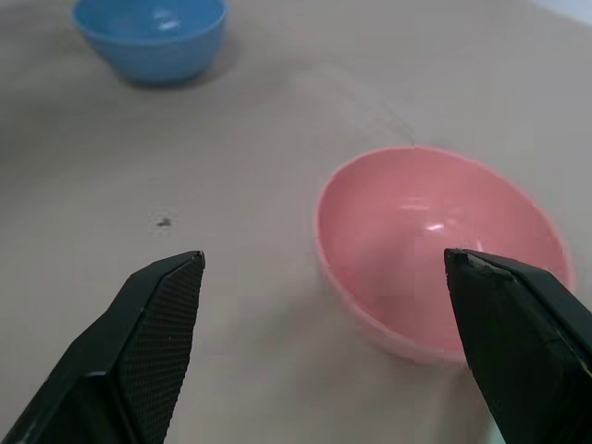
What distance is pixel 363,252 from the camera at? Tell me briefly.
24.4 cm.
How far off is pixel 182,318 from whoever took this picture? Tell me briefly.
Roughly 8.4 cm.
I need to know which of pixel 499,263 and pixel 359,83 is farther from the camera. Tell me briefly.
Looks like pixel 359,83.
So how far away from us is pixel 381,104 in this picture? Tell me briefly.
37.0 cm from the camera.
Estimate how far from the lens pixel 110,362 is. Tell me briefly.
Somewhere near 5.7 cm.
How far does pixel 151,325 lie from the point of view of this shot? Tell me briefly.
Somewhere near 6.7 cm.
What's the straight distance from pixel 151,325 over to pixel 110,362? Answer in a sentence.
It's about 1.1 cm.
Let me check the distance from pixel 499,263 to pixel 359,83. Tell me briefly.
Around 35.0 cm.
